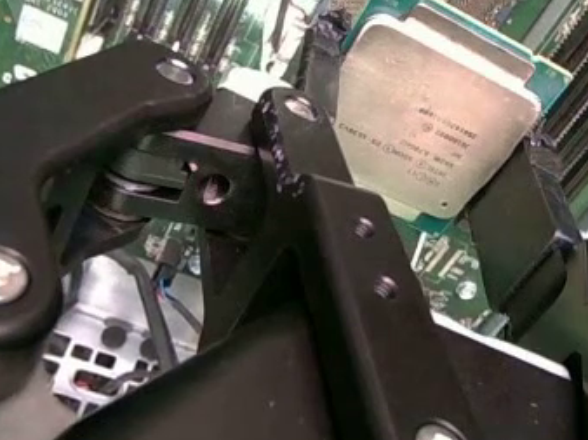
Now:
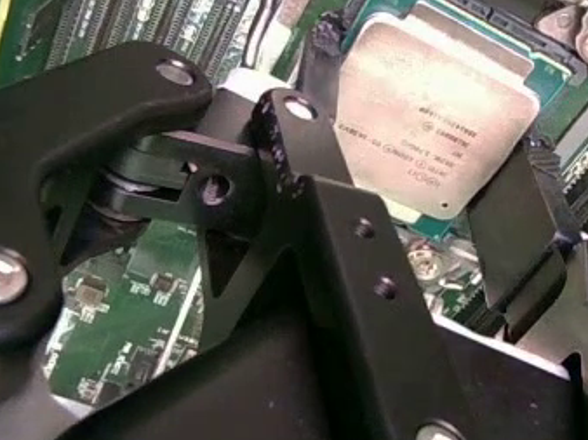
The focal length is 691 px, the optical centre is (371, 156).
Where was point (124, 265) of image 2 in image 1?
hidden
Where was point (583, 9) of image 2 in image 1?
out of view
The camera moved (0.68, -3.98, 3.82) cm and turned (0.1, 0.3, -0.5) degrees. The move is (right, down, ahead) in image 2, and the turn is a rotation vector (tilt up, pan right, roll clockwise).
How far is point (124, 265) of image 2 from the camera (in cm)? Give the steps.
Match in image 1: hidden, so can't triangulate
Depth by eye ≈ 18.3 cm
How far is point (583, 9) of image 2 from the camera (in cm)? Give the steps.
Match in image 1: out of view, so can't triangulate
Depth by eye ≈ 14.0 cm
